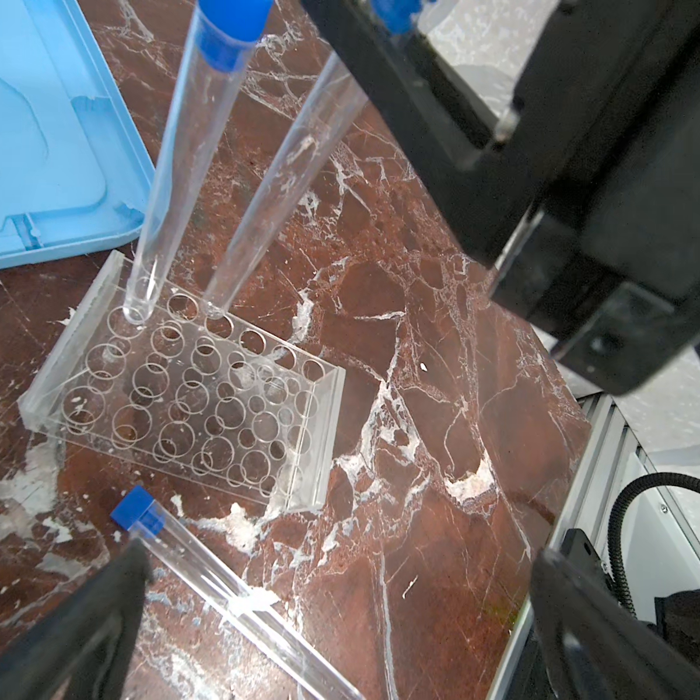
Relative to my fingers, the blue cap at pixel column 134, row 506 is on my left.
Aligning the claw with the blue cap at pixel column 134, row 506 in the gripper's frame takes 9 cm to the left and 5 cm down.
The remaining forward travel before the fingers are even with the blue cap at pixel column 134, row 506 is 6 cm.
